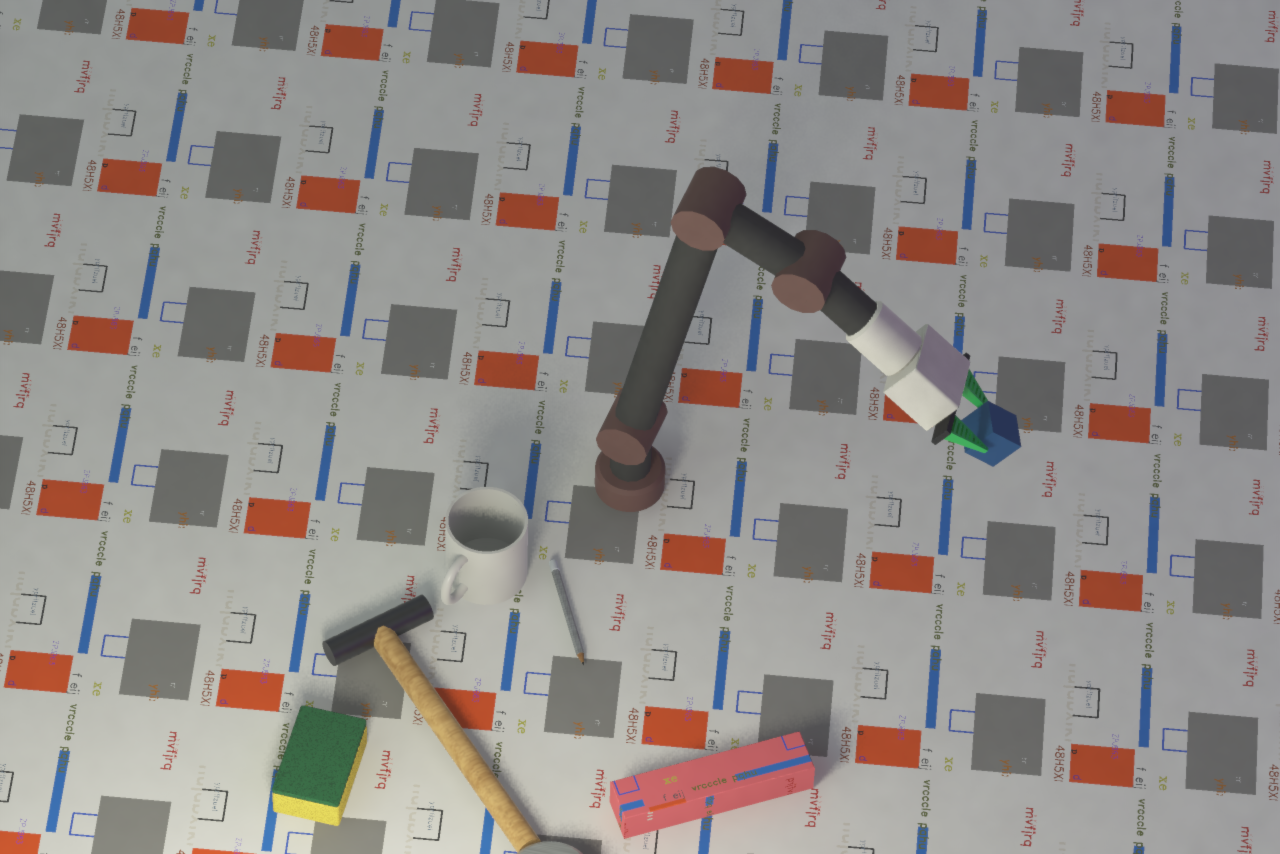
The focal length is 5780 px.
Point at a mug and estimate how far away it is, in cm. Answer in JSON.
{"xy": [485, 547], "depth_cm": 570.7}
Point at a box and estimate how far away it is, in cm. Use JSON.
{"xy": [711, 785], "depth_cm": 550.7}
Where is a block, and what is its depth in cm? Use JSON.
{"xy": [993, 432], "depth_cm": 543.3}
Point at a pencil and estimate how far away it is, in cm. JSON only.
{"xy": [567, 610], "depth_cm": 566.0}
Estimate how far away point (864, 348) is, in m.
5.406
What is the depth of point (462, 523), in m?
5.679
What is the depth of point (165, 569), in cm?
568.7
